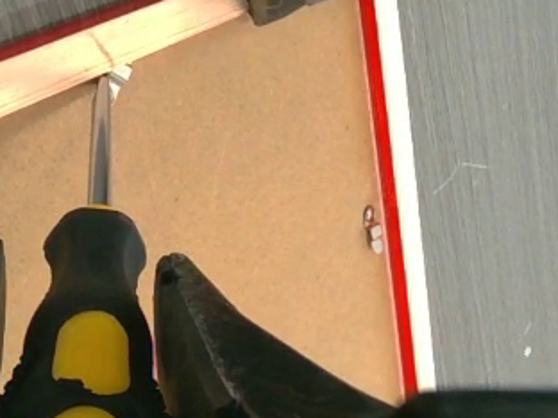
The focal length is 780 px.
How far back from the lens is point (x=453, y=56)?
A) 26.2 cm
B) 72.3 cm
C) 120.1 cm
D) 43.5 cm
D
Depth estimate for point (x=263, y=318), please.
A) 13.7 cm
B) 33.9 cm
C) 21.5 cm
B
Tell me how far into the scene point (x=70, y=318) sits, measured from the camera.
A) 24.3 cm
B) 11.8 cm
B
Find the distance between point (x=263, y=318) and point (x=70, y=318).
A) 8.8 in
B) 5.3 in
A
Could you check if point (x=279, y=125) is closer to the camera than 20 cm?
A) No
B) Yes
A
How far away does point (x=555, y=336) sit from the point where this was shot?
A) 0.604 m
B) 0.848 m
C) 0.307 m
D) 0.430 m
A
